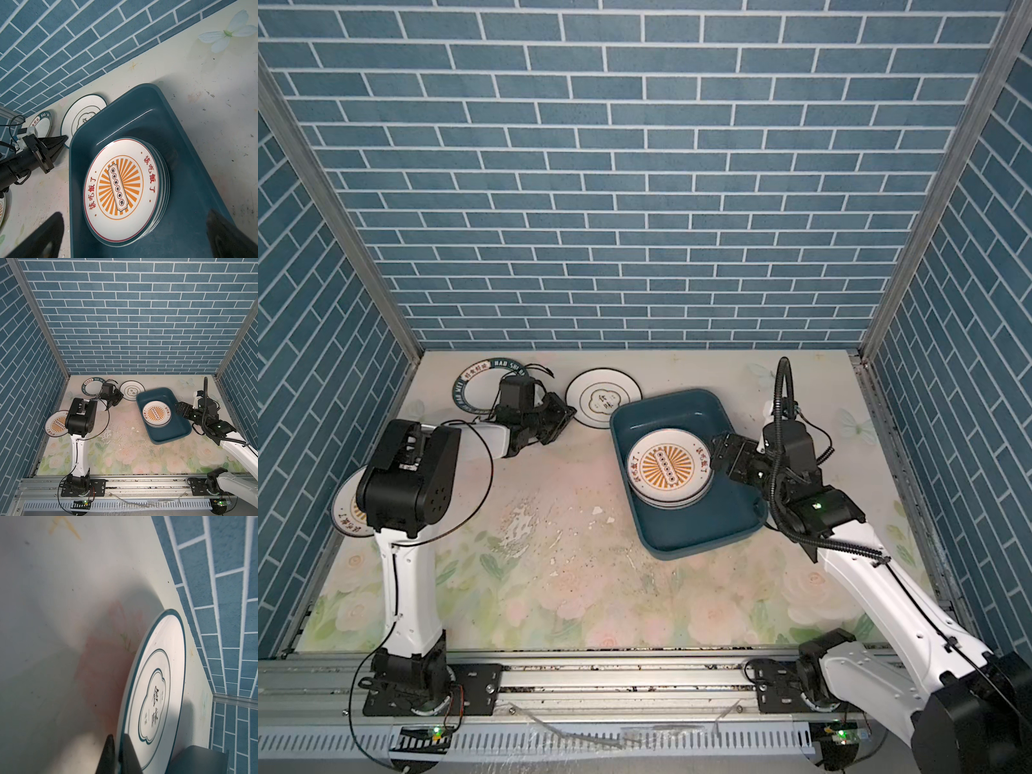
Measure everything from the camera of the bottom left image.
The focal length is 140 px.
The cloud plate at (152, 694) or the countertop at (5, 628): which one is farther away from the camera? the cloud plate
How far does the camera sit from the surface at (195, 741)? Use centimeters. approx. 38.1 cm
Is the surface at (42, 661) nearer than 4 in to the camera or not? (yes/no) yes
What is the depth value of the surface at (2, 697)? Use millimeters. approx. 58 mm
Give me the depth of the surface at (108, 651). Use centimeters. approx. 11.5 cm
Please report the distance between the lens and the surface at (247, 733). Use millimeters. approx. 621 mm
